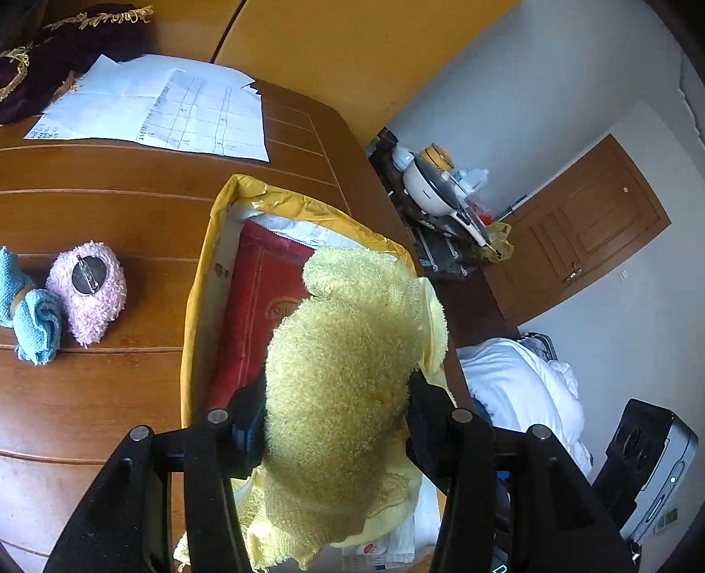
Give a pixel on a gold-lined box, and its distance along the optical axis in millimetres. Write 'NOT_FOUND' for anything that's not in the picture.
205,265, 126 mm
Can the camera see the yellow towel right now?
Yep.
